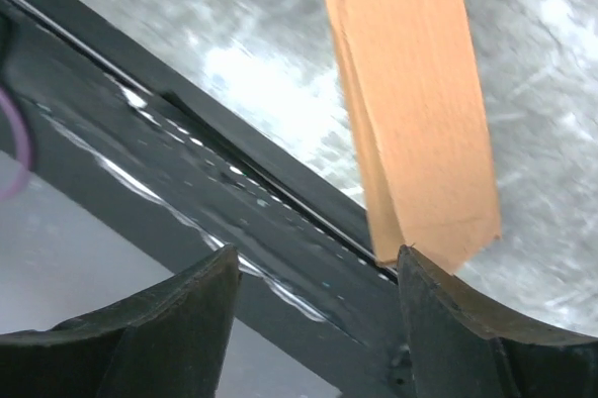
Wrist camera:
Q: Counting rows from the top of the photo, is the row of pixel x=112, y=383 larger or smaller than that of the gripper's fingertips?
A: Larger.
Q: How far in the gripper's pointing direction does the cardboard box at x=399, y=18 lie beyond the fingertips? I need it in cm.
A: 9.0 centimetres.
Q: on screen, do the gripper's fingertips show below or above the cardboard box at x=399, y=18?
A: Below.
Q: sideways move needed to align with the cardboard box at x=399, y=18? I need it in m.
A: 0.034 metres right.
